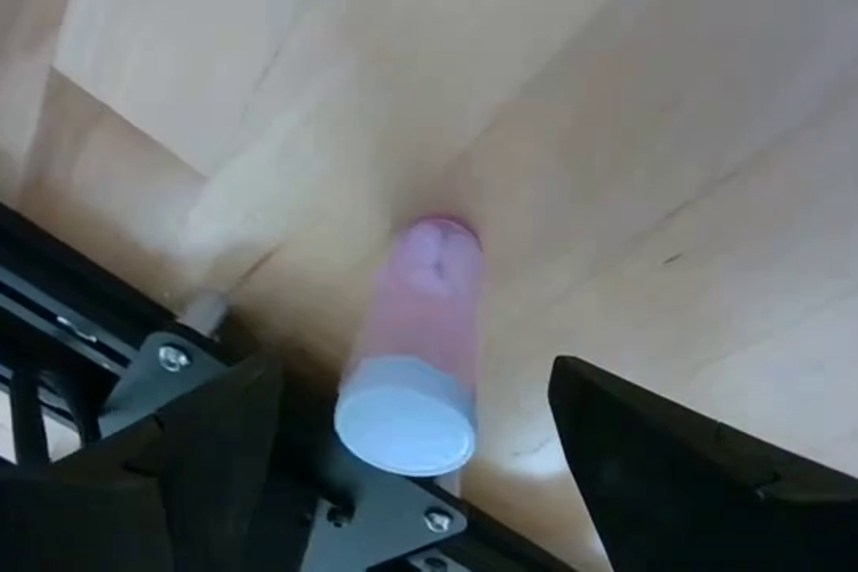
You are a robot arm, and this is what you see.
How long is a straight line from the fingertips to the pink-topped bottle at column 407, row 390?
0.7 in
